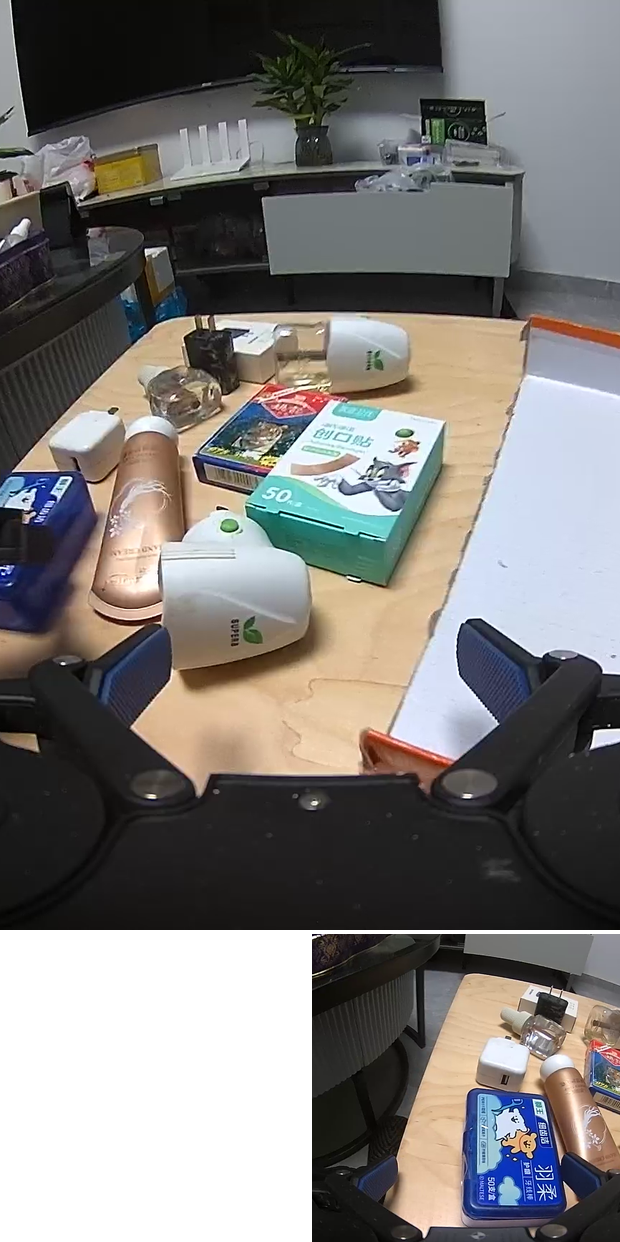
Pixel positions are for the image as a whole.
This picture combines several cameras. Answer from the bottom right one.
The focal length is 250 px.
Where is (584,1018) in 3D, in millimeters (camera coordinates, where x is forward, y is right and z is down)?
(339, 174, -105)

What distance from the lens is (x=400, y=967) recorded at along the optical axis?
0.321m

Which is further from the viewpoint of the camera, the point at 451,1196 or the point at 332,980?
the point at 332,980

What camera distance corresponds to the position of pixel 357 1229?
56mm

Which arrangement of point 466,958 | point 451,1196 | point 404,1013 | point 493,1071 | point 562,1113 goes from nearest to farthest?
point 451,1196 < point 562,1113 < point 493,1071 < point 404,1013 < point 466,958

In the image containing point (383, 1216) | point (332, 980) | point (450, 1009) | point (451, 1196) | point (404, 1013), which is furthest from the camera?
point (404, 1013)

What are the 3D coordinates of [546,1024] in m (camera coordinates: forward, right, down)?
(0.255, 0.084, -0.068)

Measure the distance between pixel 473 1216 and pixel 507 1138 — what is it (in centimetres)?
4.8

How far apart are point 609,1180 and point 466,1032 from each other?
228 mm

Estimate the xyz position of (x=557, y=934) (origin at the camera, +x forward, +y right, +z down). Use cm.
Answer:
(96.0, 41.0, -71.4)

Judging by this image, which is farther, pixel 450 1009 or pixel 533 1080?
pixel 450 1009

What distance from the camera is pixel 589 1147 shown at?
15.8cm

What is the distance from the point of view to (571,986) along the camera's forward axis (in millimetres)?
1305

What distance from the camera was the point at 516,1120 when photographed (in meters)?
0.147

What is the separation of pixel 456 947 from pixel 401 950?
1.019 meters

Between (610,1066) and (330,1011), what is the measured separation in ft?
1.180

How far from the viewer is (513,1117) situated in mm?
149

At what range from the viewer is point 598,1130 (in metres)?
0.166

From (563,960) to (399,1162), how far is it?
1.225 m

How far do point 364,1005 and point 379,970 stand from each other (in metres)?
0.102

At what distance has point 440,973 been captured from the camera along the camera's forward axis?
131.4cm

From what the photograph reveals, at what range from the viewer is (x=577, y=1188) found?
109 millimetres

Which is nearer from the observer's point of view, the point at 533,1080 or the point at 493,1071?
the point at 493,1071
